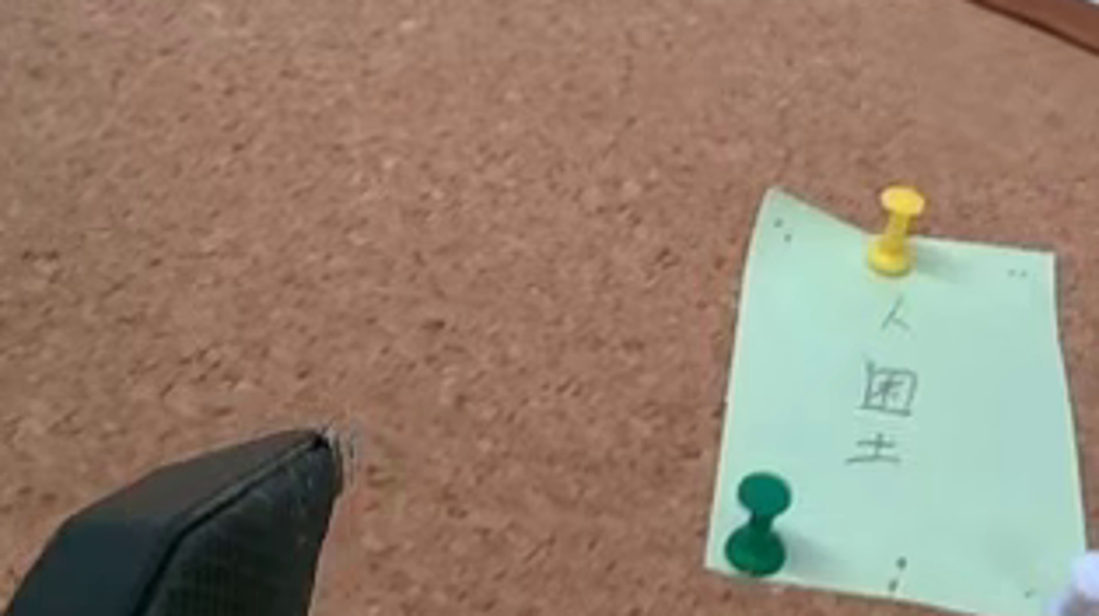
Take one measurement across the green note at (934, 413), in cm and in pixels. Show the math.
True span ≈ 5.1 cm
Opposite edges: (728, 381), (1073, 436)
Apparent span = √((1073 − 728)² + (436 − 381)²) = 349 px
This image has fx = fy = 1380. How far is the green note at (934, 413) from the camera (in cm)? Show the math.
Depth = focal length × true span / apparent span = 1380 × 5.1 / 349 = 20.2 cm
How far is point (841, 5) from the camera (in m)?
0.289
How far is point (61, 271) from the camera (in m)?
0.197
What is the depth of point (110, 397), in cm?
18.1
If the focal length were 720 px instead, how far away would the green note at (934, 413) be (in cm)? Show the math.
Depth = focal length × true span / apparent span = 720 × 5.1 / 349 = 10.5 cm
